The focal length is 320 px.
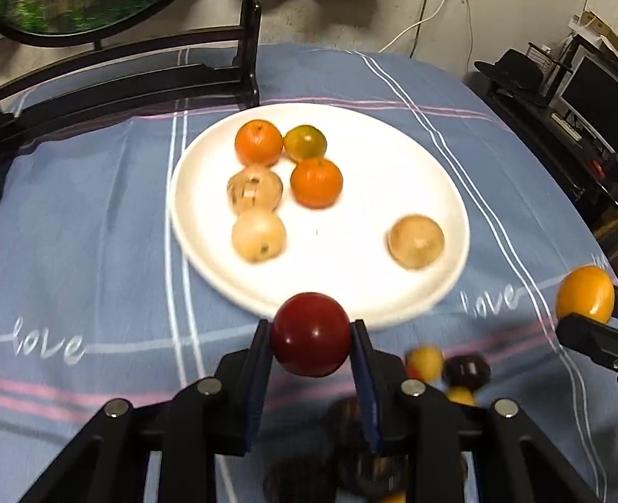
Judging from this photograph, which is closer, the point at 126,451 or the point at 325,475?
the point at 126,451

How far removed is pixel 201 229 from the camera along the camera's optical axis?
22.6 centimetres

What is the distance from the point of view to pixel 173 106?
34.4cm

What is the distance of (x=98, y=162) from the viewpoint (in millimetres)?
268

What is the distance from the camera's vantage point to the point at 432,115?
39.1 cm

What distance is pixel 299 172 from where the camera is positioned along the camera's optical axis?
0.837 feet

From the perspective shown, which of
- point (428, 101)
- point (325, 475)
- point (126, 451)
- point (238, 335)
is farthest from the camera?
point (428, 101)

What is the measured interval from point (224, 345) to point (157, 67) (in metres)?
0.423

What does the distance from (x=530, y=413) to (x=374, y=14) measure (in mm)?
1121

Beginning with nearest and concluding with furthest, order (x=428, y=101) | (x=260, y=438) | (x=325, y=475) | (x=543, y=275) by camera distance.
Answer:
(x=325, y=475) → (x=260, y=438) → (x=543, y=275) → (x=428, y=101)

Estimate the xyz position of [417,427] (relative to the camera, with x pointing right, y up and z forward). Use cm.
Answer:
(2.6, -4.2, 6.4)

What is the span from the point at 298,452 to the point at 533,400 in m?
0.200

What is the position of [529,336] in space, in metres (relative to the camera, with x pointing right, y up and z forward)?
(0.201, -0.078, 0.227)

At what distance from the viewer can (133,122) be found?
0.310 meters

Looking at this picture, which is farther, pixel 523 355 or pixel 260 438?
pixel 523 355

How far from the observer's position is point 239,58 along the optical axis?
30.6cm

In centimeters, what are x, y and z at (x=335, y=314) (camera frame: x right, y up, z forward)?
(1.0, -2.3, 11.3)

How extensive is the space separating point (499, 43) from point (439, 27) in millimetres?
332

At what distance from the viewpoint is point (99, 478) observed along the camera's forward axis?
0.136 feet

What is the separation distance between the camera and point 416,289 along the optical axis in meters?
0.229

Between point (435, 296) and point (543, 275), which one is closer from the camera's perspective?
point (435, 296)

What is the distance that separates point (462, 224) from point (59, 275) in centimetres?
34.5

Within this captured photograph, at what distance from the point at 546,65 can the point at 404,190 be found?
4.331ft
